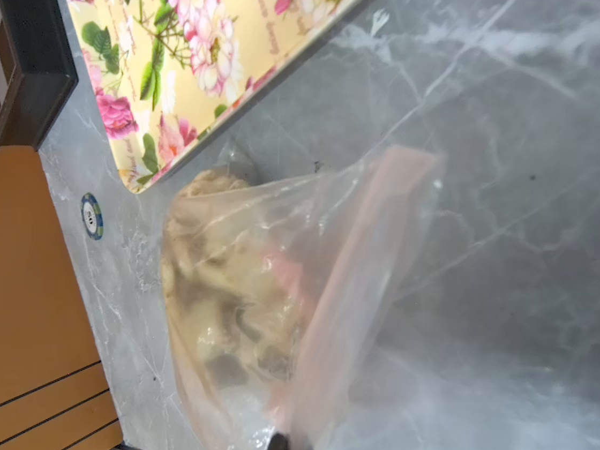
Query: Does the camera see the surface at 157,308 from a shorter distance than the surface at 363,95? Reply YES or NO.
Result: NO
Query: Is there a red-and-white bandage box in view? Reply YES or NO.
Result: NO
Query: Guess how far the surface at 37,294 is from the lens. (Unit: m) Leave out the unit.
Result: 0.418
